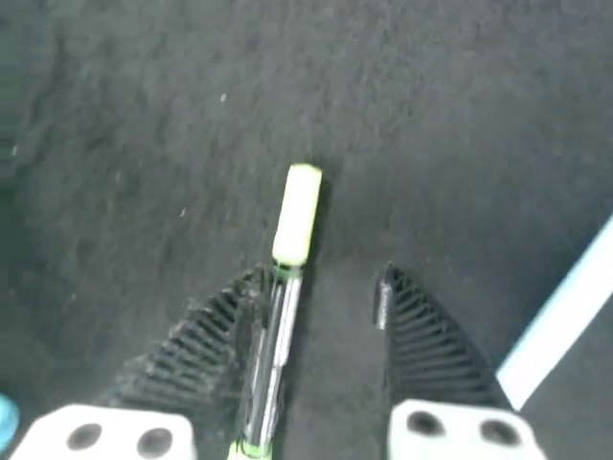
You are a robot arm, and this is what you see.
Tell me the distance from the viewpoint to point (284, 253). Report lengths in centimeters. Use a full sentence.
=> Measured from the camera, point (284, 253) is 13 centimeters away.
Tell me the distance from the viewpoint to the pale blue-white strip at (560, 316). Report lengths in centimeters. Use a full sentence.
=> Measured from the camera, the pale blue-white strip at (560, 316) is 14 centimeters away.
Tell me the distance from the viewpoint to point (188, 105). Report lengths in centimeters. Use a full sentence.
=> Measured from the camera, point (188, 105) is 13 centimeters away.
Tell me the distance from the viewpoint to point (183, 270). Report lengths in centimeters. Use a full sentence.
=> Measured from the camera, point (183, 270) is 15 centimeters away.
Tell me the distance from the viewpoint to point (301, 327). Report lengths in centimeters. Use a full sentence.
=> Measured from the camera, point (301, 327) is 15 centimeters away.
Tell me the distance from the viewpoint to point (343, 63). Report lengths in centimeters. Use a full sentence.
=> Measured from the camera, point (343, 63) is 12 centimeters away.
